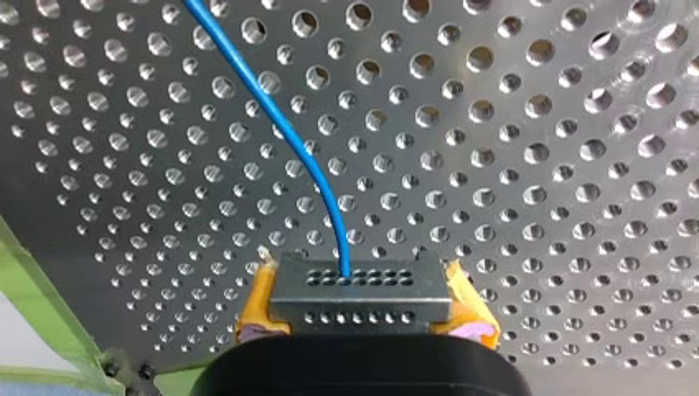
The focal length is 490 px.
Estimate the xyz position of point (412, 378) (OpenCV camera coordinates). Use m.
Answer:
(0.009, 0.026, 0.077)

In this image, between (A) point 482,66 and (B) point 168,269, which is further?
(B) point 168,269

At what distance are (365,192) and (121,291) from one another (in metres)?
0.17

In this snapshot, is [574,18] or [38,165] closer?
[574,18]

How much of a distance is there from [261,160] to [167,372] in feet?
0.67

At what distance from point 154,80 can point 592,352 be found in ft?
0.82

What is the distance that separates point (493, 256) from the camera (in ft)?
0.76

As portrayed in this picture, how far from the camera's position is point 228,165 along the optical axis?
0.742 ft

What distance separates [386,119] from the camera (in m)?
0.20

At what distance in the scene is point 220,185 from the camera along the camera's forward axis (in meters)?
0.23

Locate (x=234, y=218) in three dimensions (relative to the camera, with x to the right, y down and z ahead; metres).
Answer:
(-0.058, 0.003, 0.246)

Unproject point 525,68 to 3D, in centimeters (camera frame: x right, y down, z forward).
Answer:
(6.1, -5.1, 17.6)

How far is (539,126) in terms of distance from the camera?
7.42 inches

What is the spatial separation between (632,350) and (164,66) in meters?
0.26

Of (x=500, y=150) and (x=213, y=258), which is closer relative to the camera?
(x=500, y=150)

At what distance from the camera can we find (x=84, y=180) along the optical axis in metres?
0.25

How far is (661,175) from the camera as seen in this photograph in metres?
0.19

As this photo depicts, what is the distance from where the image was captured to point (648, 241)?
21.2 centimetres

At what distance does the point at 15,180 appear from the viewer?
25.6cm

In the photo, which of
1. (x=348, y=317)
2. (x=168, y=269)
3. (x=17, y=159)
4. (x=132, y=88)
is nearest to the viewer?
(x=348, y=317)

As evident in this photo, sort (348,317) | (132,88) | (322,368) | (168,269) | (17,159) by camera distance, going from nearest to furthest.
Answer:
(322,368) → (348,317) → (132,88) → (17,159) → (168,269)

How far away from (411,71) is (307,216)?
0.09 metres

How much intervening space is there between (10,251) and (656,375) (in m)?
0.37
